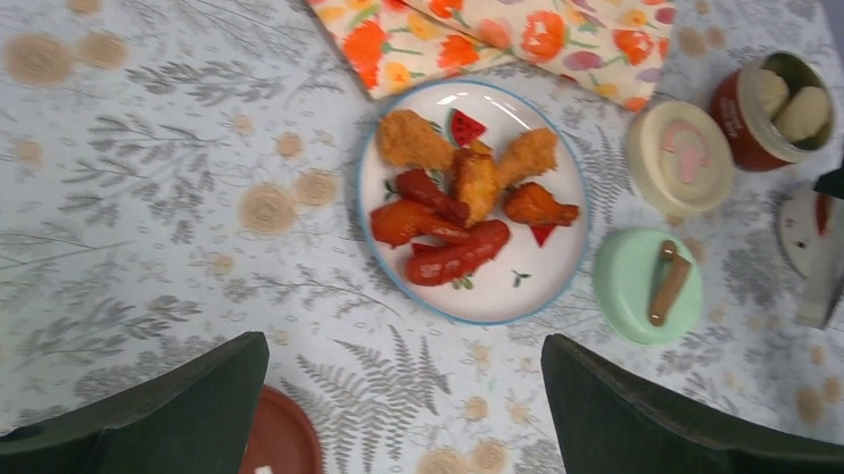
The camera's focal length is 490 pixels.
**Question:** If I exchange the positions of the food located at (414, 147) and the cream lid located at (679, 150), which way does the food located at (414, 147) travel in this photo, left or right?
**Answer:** right

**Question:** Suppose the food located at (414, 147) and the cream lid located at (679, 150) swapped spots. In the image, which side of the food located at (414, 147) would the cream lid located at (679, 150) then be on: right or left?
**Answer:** left

